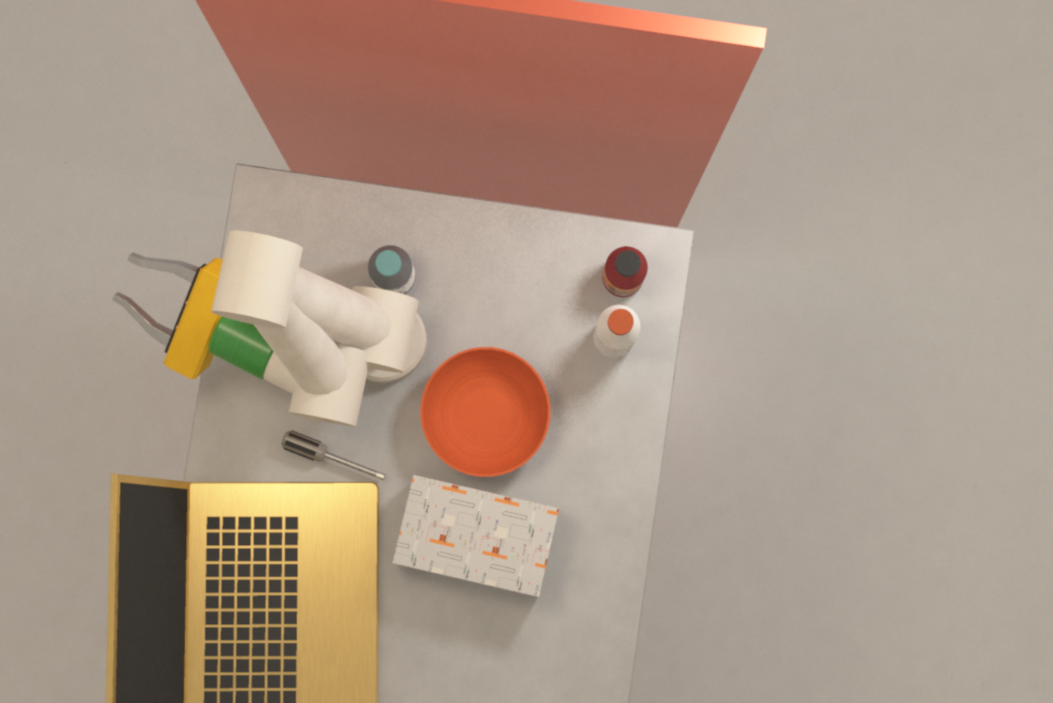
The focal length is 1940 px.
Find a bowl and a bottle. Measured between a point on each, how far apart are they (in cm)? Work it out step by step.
Bowl: pixel (485, 412), depth ~ 238.7 cm
Bottle: pixel (391, 269), depth ~ 229.9 cm
Gap in the image plane ~ 20.3 cm
Depth gap = 238.7 - 229.9 = 8.8 cm
Distance = sqrt(gap in the image plane**2 + depth gap**2) = sqrt(20.3**2 + 8.8**2) = 22.1 cm
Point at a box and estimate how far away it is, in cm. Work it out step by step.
Pixel: (475, 536)
Edge pixels: (403, 519), (548, 552)
Span in pixels = sqrt((548 - 403)**2 + (552 - 519)**2) = 149 px
Physical span ~ 17.7 cm
Depth = focal length * physical span / span in pixels = 1940 * 17.7 / 149 = 230.5 cm
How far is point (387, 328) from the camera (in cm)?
223.9
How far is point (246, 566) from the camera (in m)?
2.355
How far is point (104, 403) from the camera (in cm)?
331.3
